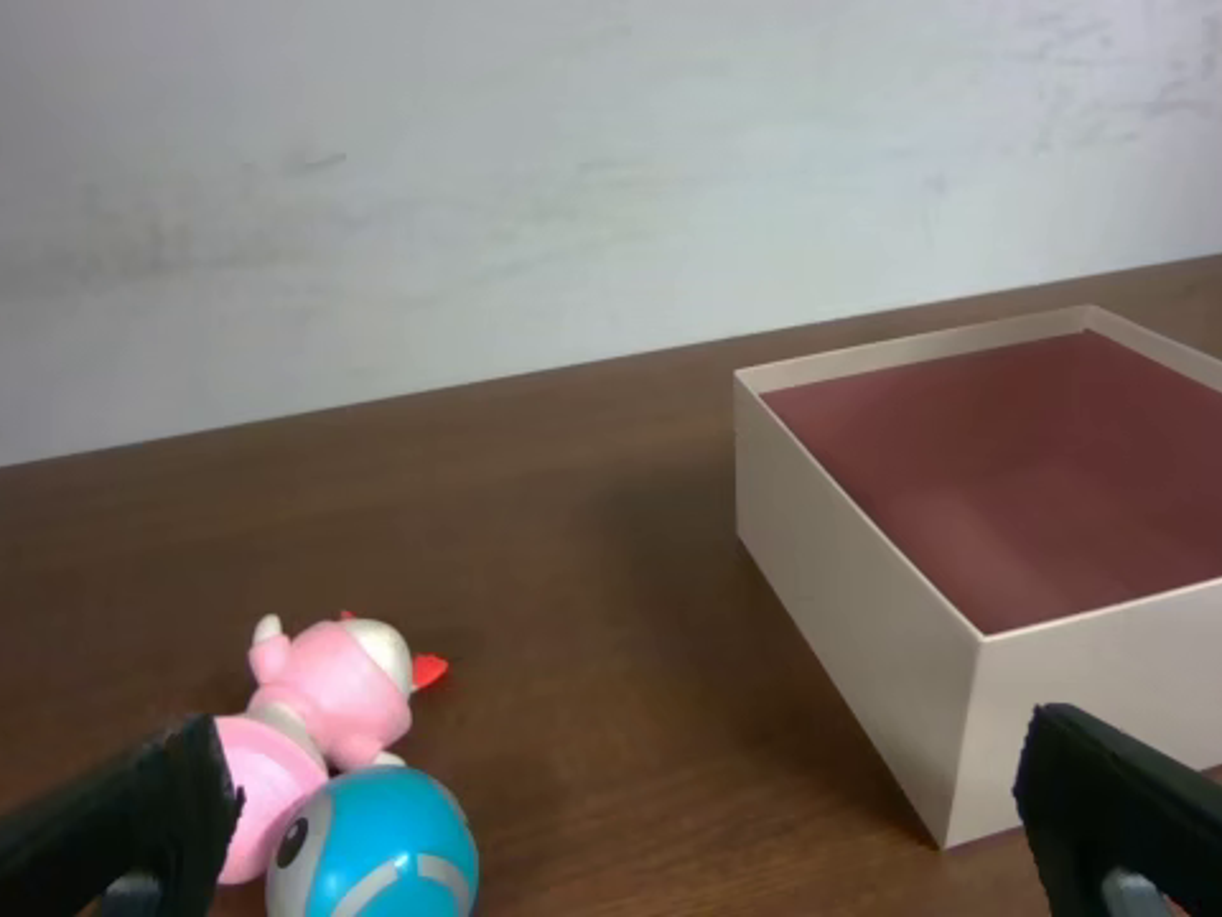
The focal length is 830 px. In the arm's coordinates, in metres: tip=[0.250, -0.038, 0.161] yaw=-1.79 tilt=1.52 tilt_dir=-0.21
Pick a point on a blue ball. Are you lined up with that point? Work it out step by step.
Blue ball: pixel (372, 854)
Where the gripper would land if lowered straight down: below the picture
Offset right in the picture ≈ -0.080 m
Offset up in the picture ≈ 0.073 m
Picture right, in the arm's axes = (cos(yaw), sin(yaw)) = (cos(-1.79), sin(-1.79)) = (-0.217, -0.976)
Picture up, in the arm's axes = (-sin(yaw), cos(yaw)) = (0.976, -0.217)
Move = offset right · picture right + offset up · picture up = -0.080 · (-0.217, -0.976) + 0.073 · (0.976, -0.217) = (0.089, 0.062) m
Target = tip + move = (0.250, -0.038) + (0.089, 0.062) = (0.339, 0.024) m
Distance to move = √(0.089² + 0.062²) = 0.108 m
Lined up (within 0.02 m)? 0.108 ≥ 0.02, so no
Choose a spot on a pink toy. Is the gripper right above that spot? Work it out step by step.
Pink toy: pixel (339, 676)
Where the gripper would land if lowered straight down: below the picture
Offset right in the picture ≈ -0.119 m
Offset up in the picture ≈ 0.159 m
Picture right, in the arm's axes = (cos(yaw), sin(yaw)) = (cos(-1.79), sin(-1.79)) = (-0.217, -0.976)
Picture up, in the arm's axes = (-sin(yaw), cos(yaw)) = (0.976, -0.217)
Move = offset right · picture right + offset up · picture up = -0.119 · (-0.217, -0.976) + 0.159 · (0.976, -0.217) = (0.181, 0.082) m
Target = tip + move = (0.250, -0.038) + (0.181, 0.082) = (0.431, 0.044) m
Distance to move = √(0.181² + 0.082²) = 0.199 m
Lined up (within 0.02 m)? 0.199 ≥ 0.02, so no
